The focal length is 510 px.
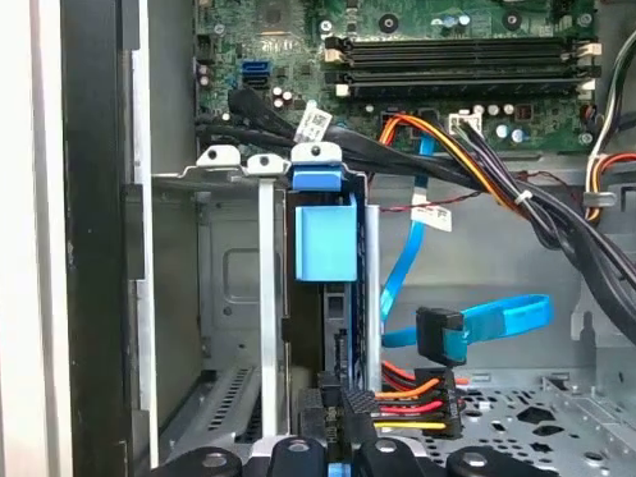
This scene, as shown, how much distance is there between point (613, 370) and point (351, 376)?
0.203 m

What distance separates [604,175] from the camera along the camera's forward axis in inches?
11.58

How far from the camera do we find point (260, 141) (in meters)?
0.259

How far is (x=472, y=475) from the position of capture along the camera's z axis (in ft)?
0.352

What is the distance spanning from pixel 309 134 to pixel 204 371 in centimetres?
17.8

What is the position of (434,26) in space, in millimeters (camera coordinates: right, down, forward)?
(71, -130, 308)

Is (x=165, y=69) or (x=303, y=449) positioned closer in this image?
(x=303, y=449)

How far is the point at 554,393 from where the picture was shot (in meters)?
0.314

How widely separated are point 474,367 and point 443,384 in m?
0.171

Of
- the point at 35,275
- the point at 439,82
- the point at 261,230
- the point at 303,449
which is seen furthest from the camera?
the point at 35,275

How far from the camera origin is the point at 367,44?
302mm

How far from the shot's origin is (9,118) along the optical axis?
33.5 cm

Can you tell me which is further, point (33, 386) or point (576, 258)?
point (33, 386)

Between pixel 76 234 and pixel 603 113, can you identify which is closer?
pixel 76 234

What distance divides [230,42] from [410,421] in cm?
24.4

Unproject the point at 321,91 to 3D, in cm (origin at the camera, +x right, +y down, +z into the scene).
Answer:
(0.2, -9.1, 31.0)

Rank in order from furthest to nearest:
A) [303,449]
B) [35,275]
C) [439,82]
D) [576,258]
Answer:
[35,275] → [439,82] → [576,258] → [303,449]

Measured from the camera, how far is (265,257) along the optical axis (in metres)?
0.181

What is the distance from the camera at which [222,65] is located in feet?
1.017

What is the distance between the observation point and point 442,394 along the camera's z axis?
0.593ft

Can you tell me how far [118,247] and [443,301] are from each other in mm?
231

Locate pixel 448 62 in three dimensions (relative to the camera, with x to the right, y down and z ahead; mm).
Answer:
(78, -106, 302)

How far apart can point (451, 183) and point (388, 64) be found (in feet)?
0.281
